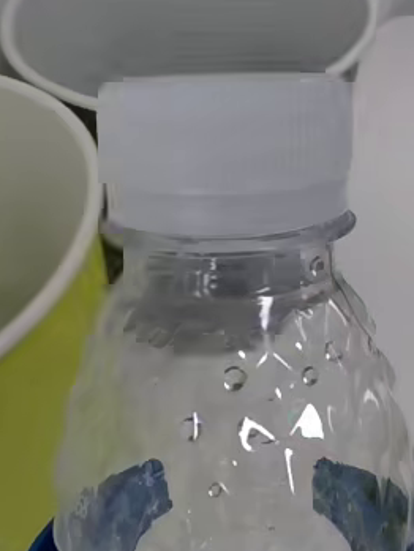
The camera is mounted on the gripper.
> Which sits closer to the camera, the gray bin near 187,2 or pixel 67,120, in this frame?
Pixel 67,120
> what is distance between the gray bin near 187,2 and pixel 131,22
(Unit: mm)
43 mm
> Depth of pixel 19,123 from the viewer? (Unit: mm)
313 mm
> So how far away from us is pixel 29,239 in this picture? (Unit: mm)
358 mm
